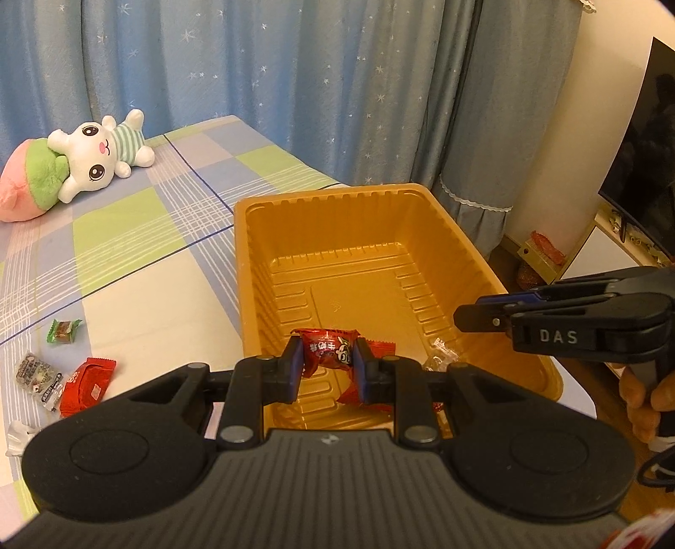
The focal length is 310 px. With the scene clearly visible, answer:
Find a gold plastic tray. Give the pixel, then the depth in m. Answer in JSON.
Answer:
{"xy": [329, 196], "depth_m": 0.320}

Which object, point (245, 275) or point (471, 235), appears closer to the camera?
point (245, 275)

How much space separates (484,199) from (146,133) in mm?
1210

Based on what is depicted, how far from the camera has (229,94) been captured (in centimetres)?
68.2

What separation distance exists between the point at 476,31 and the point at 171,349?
1289 mm

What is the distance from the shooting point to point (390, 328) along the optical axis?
0.945 ft

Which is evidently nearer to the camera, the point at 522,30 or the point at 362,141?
the point at 522,30

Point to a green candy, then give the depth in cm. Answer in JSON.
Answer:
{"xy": [63, 332], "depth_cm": 23.1}

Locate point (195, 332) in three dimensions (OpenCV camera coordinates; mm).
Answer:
(-125, 60, 271)

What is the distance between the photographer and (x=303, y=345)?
0.467 feet

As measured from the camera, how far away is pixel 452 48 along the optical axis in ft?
2.980

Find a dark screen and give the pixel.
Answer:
(645, 168)

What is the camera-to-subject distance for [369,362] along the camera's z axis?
109mm

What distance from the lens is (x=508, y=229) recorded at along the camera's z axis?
141.6cm

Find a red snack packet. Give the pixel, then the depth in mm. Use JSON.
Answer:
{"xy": [325, 354], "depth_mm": 143}

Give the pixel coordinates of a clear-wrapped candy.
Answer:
[438,359]

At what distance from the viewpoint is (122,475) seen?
0.135ft

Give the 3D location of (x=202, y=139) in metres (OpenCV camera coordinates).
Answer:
(-0.253, -0.254, 0.557)

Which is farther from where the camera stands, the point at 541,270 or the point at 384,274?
the point at 541,270

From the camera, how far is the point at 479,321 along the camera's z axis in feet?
0.608

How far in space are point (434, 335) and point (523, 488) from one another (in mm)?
254

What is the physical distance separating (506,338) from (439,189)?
1.174 m

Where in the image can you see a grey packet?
(40, 373)
